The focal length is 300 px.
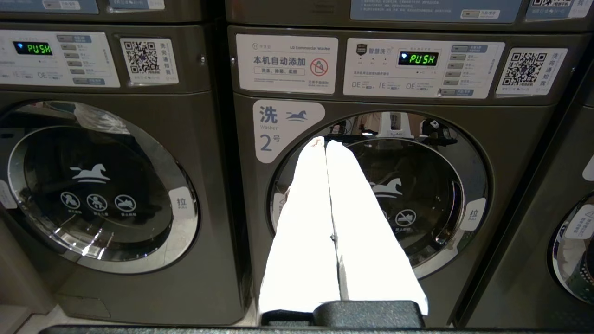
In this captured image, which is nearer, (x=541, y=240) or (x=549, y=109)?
(x=549, y=109)

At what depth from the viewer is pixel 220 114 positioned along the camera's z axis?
2.262 ft

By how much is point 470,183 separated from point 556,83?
0.251 metres

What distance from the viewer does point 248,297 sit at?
110.7cm

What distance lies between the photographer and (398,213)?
0.760m

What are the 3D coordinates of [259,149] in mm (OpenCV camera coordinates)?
(-84, -44, 678)

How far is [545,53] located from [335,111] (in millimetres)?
387

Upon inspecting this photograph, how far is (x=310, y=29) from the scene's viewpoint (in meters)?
0.535

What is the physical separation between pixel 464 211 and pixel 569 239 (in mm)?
260

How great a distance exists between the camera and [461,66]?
553mm

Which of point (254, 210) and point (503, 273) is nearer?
point (254, 210)

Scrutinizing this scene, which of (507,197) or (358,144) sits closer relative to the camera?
(358,144)

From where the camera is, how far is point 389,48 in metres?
0.541

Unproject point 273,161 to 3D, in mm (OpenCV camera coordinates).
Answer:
(-54, -18, 690)

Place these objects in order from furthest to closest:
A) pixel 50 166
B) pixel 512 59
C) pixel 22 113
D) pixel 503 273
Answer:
1. pixel 503 273
2. pixel 50 166
3. pixel 22 113
4. pixel 512 59

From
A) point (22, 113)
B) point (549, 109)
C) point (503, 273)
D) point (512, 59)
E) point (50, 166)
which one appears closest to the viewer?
point (512, 59)

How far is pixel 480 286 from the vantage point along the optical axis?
92.2 centimetres

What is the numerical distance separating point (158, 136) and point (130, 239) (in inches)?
14.75

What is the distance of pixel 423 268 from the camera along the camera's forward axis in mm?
839

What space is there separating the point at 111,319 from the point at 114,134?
0.752m

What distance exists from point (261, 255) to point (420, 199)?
453 mm

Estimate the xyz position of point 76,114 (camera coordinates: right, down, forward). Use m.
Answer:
(-0.477, -0.118, 0.657)

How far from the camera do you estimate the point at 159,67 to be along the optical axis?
596 mm
